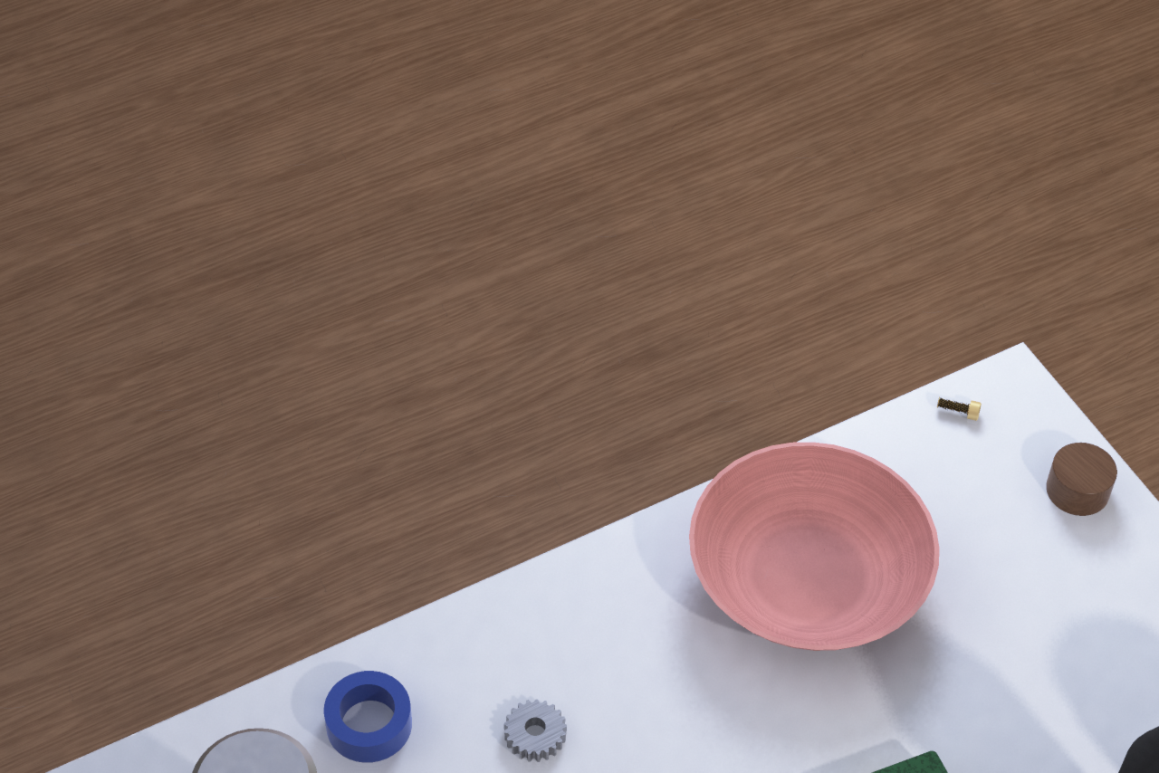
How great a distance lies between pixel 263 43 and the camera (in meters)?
2.527

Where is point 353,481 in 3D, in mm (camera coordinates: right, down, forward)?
(-220, 92, 2152)

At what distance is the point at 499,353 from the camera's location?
7.389 ft

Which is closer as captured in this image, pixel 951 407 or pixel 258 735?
pixel 258 735

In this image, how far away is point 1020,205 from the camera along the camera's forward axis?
7.835 feet

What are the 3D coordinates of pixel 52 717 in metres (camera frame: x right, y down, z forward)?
(-0.472, 0.297, 1.987)

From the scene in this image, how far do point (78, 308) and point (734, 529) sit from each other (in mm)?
1111

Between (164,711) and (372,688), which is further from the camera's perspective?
(164,711)

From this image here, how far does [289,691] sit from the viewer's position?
131.0 centimetres

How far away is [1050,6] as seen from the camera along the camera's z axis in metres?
2.583

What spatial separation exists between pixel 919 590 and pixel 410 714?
311 millimetres

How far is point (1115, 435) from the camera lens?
2.198 m

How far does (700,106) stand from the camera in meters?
2.474

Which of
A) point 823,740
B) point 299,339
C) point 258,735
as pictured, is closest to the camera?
point 258,735

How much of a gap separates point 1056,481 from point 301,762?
20.55 inches

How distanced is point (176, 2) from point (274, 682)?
1429 mm

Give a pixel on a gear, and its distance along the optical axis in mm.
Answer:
(538, 742), 1280 mm

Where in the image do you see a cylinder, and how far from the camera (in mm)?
(1081, 479), 1383 mm

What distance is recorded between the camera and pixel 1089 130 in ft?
8.067
